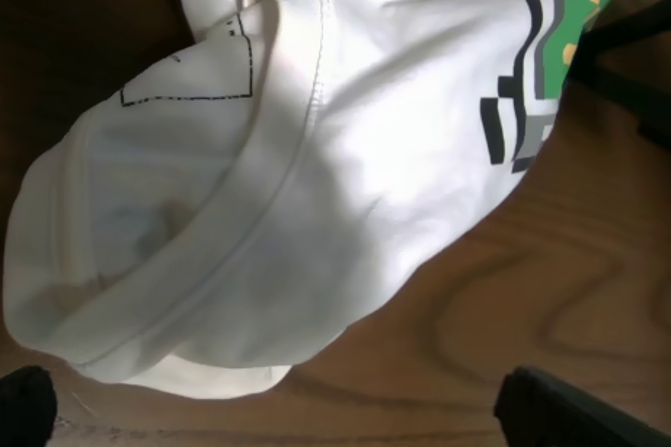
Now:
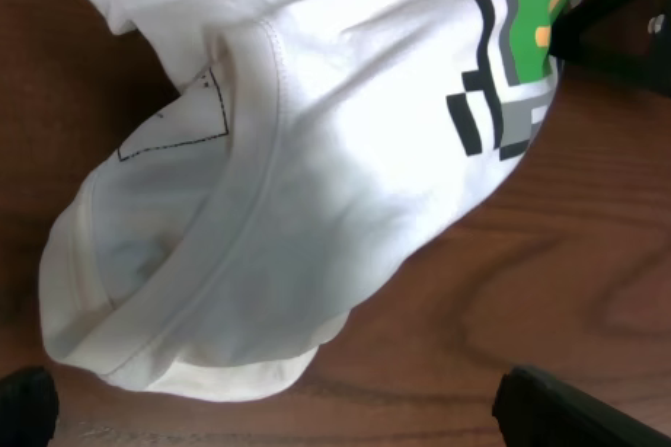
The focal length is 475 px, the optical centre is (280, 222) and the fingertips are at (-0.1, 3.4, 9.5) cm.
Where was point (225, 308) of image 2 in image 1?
[236, 302]
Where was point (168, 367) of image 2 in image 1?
[157, 361]
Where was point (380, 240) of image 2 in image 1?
[404, 243]
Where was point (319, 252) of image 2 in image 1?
[340, 250]
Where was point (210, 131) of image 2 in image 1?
[231, 89]
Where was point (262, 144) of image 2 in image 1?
[295, 115]
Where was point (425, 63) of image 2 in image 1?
[471, 59]
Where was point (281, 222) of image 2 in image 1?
[306, 209]
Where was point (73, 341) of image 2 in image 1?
[48, 322]
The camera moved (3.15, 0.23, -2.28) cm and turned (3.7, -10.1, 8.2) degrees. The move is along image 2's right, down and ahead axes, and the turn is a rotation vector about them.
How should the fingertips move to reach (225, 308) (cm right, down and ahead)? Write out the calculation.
Same point in image 1: (236, 302)
Lens distortion: small
Corrected for the turn = (236, 302) rotated by (-3.7, 10.1, -8.2) degrees = (334, 334)
Parallax in x = 334 - 225 = 109 px
Pixels from centre = 334 - 280 = 54 px
Depth = (focal length · move right - pixels from centre · move ahead) / parallax = (475 · 3.15 - 54 · (-2.28)) / 109 = (1496.25 - (-123.12)) / 109 = 1619.37 / 109 = 14.9 cm
Right of the camera = (x - centre x) · depth / focal length = (225 - 280) · 14.9 / 475 = -1.7 cm
Down from the camera = (y - centre y) · depth / focal length = (308 - 222) · 14.9 / 475 = 2.7 cm
Offset = (right, down, depth) - fingertips = (-1.7, 2.7, 14.9) - (-0.1, 3.4, 9.5) = (-1.6, -0.7, 5.4) cm
Is that point where the fingertips would close? no
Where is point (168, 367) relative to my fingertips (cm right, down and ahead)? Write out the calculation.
Same point in image 1: (157, 361)
Lens distortion: small
Corrected for the turn = (157, 361) rotated by (-3.7, 10.1, -8.2) degrees = (264, 401)
Parallax in x = 264 - 168 = 96 px
Pixels from centre = 264 - 280 = -16 px
Depth = (focal length · move right - pixels from centre · move ahead) / parallax = (475 · 3.15 - (-16) · (-2.28)) / 96 = (1496.25 - 36.48) / 96 = 1459.77 / 96 = 15.2 cm
Right of the camera = (x - centre x) · depth / focal length = (168 - 280) · 15.2 / 475 = -3.6 cm
Down from the camera = (y - centre y) · depth / focal length = (367 - 222) · 15.2 / 475 = 4.6 cm
Offset = (right, down, depth) - fingertips = (-3.6, 4.6, 15.2) - (-0.1, 3.4, 9.5) = (-3.5, 1.2, 5.7) cm
Is that point where the fingertips would close? no
